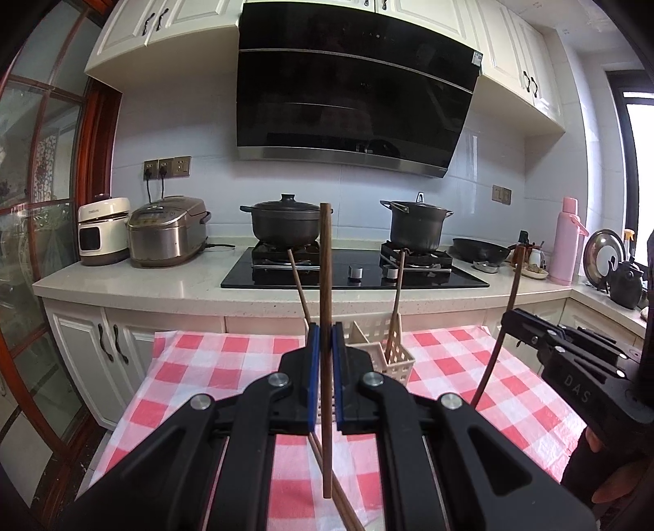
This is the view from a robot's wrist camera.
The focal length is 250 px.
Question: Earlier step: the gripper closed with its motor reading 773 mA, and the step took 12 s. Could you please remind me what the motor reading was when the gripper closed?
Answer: It was 773 mA.

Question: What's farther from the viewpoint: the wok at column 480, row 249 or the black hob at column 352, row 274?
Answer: wok

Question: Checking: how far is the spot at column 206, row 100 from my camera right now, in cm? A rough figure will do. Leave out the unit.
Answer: 86

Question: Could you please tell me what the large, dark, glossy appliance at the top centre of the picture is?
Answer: It is a black range hood mounted on the wall.

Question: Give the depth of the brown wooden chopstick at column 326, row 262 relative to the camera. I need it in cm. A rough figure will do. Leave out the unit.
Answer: 12

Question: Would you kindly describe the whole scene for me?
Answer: This is a kitchen with white cabinets, a pale countertop and various cooking items set out along it. In the foreground, a robot gripper is holding a long brown stick above a table covered with a checked cloth, and several similar sticks are standing in or near a light-coloured holder.

